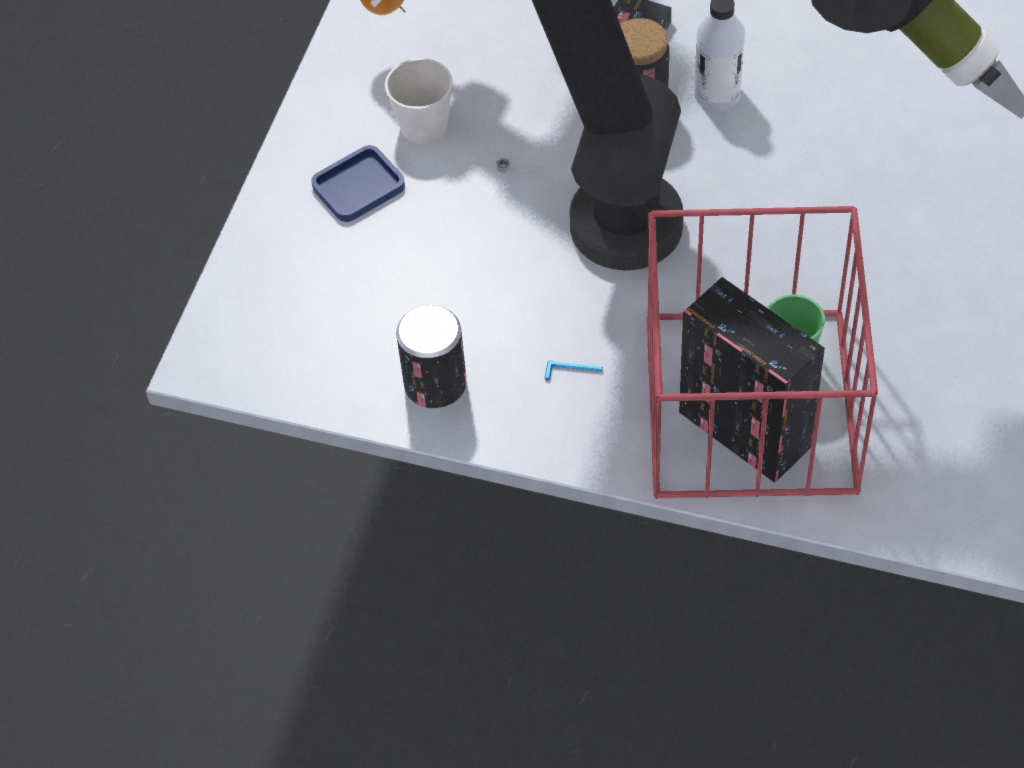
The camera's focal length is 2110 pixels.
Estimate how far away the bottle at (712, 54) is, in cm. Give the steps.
True size ≈ 5.8 cm
Edge pixels: (696, 54), (743, 56)
Size in the image = √((743 − 696)² + (56 − 54)²) = 47 px
Distance from the camera = focal length × true size / size in the image = 2110 × 5.8 / 47 = 260.4 cm
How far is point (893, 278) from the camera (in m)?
2.531
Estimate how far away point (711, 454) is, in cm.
229.5
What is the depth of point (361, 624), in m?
3.105
